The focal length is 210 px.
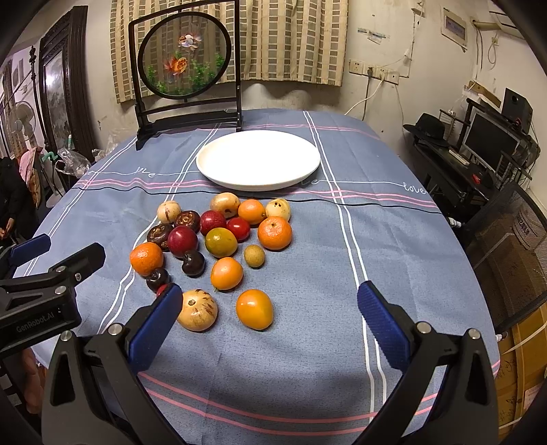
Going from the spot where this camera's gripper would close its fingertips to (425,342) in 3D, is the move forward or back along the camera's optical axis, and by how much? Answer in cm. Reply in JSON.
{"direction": "back", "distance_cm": 7.8}

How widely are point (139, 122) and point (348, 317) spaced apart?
0.764 metres

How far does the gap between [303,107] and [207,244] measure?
3.847 feet

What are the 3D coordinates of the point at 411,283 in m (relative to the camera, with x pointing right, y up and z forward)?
(0.186, -0.080, 0.226)

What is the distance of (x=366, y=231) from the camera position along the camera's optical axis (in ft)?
0.970

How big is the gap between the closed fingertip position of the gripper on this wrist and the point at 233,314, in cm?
11.0

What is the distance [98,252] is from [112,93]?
65.30 inches

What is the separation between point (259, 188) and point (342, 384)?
0.981ft

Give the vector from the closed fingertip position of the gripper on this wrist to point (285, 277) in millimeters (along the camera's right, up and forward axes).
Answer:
(17, -27, 116)

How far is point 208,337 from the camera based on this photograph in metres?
0.187

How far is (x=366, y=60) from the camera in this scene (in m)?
0.869

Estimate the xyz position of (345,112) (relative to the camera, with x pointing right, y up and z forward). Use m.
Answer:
(0.461, 0.689, 1.111)

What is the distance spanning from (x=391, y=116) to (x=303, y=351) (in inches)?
56.28

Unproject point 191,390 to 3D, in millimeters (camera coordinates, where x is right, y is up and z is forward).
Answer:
(-75, -158, 142)

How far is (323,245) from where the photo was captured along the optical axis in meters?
0.281

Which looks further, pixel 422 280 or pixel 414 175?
pixel 414 175

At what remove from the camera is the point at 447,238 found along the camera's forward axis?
277 millimetres

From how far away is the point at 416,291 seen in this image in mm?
217

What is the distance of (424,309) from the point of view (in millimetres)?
197

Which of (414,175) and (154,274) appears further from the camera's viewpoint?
(414,175)

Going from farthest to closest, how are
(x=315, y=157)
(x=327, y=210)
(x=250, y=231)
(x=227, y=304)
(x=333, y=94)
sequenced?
(x=333, y=94) > (x=315, y=157) > (x=327, y=210) > (x=250, y=231) > (x=227, y=304)

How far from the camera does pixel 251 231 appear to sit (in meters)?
0.303

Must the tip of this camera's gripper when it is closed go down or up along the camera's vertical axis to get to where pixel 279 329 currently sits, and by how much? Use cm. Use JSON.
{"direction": "down", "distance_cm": 7.2}

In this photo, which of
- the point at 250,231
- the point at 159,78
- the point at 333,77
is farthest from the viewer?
the point at 333,77

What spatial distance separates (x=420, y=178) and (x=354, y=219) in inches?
58.42

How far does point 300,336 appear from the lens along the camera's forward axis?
191mm

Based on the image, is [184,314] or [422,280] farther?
[422,280]
